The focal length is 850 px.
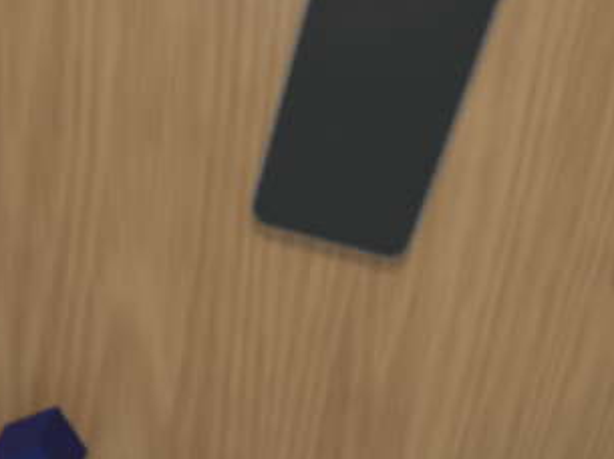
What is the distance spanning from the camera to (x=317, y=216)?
0.386 m

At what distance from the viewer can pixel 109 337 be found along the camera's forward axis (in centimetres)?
42.8

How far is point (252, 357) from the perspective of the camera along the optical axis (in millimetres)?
429

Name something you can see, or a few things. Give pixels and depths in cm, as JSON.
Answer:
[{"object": "block", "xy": [35, 457], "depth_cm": 42.2}, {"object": "phone", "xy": [381, 59], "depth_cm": 35.4}]

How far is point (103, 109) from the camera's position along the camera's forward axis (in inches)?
14.85

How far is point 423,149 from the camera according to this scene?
37.0cm

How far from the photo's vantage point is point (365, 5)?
1.130 feet
